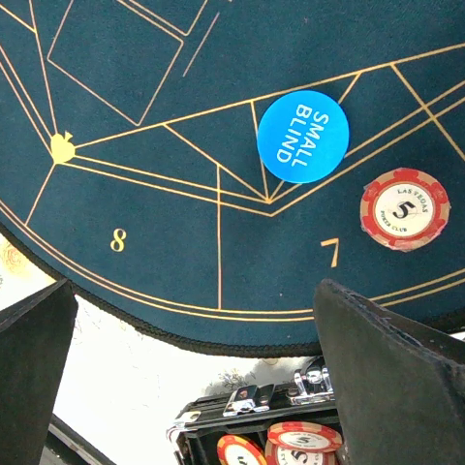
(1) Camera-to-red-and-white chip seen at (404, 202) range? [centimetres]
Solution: 20.6 cm.
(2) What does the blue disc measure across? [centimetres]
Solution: 4.9 cm.
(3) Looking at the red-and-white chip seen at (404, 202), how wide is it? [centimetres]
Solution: 4.0 cm.
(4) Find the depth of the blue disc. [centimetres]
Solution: 23.0 cm.
